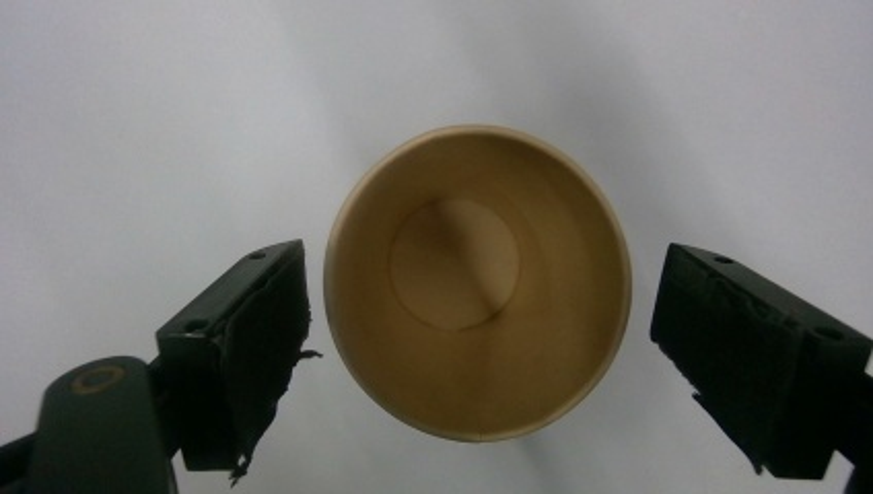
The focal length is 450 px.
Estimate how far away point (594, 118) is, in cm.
18.6
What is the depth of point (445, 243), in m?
0.180
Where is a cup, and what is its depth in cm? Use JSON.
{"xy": [476, 280], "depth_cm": 18.0}
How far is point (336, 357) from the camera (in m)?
0.186
